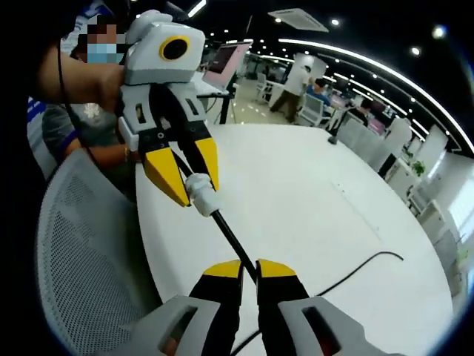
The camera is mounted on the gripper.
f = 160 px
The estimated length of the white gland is 3 centimetres.
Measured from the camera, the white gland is 11 centimetres away.
